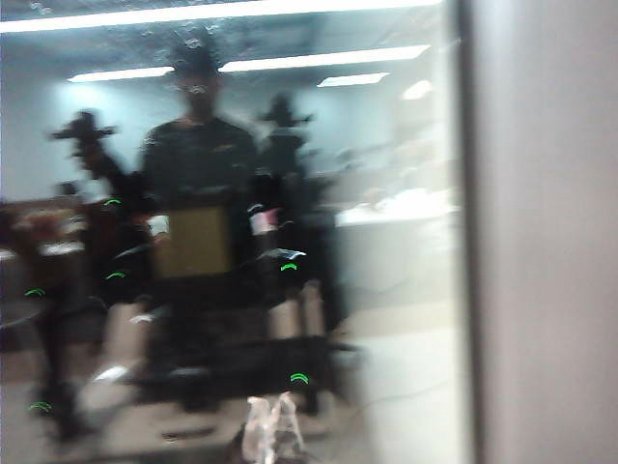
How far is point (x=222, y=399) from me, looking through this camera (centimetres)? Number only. 121.5
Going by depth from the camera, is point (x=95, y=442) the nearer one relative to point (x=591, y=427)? no
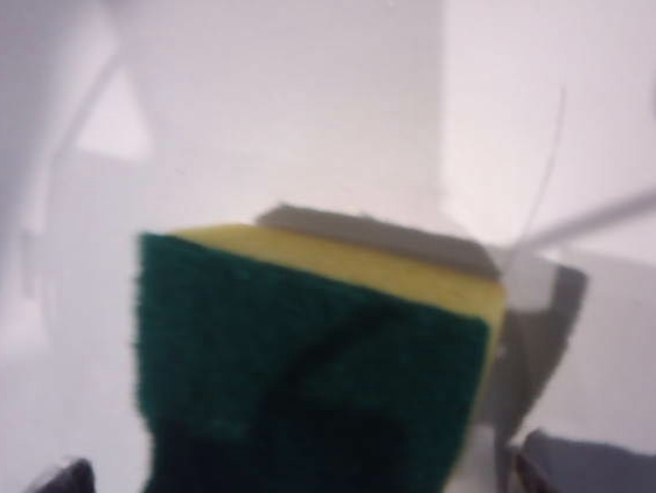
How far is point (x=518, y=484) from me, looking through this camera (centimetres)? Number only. 9.1
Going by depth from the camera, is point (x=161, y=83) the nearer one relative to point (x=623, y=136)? no
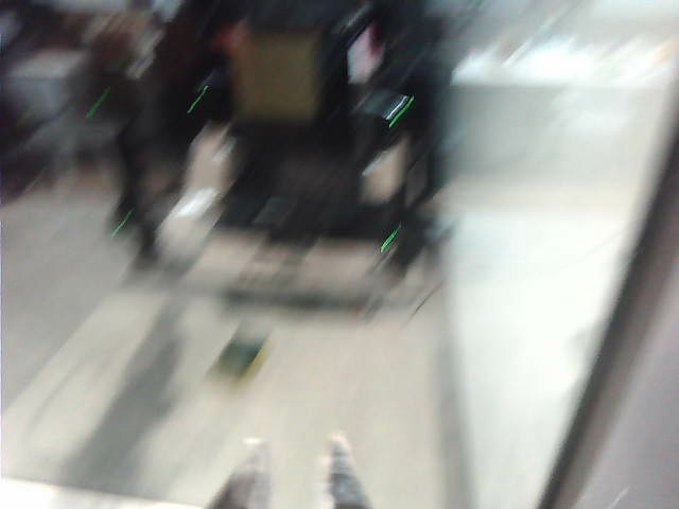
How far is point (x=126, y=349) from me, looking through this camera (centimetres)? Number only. 93.8
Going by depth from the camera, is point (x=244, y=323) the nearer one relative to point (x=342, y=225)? yes
